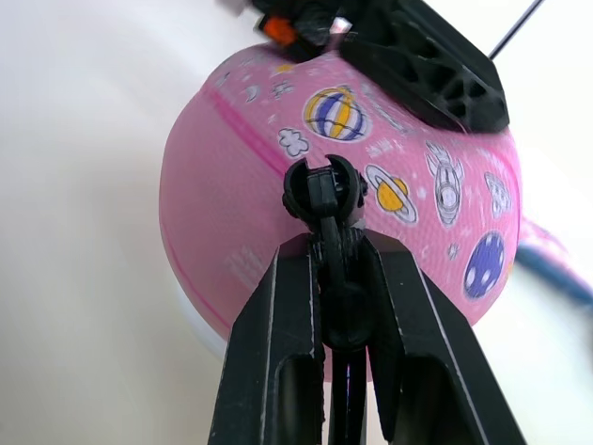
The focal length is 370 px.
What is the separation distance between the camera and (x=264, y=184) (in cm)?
11.5

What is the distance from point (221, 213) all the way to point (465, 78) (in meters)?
0.09

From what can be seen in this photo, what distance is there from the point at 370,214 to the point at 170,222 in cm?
7.6

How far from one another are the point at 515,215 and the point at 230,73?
122mm

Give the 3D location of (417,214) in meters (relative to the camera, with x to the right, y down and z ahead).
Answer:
(0.037, -0.003, 0.114)

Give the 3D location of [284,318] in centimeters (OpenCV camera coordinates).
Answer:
(-0.2, 1.7, 6.5)

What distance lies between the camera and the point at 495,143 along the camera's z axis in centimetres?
13.5

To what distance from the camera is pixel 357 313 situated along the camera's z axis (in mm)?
75

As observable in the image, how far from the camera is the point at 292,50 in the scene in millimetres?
138

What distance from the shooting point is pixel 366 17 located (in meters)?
0.12

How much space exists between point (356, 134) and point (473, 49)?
0.05 metres

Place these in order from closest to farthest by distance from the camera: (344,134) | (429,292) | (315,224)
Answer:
(429,292) < (315,224) < (344,134)

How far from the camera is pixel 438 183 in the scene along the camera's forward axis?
0.12 m

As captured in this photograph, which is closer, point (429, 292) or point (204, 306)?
point (429, 292)

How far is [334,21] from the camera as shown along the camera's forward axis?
132mm

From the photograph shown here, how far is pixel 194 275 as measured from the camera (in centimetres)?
13.5

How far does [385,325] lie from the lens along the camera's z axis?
66 millimetres

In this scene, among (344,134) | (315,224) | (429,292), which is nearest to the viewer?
(429,292)

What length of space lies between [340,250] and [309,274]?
0.01m

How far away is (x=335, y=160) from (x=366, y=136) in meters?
0.03

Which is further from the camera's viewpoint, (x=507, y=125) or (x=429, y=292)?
(x=507, y=125)

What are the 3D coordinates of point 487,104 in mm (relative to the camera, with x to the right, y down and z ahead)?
(64, -40, 123)

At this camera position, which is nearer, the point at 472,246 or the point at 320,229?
the point at 320,229
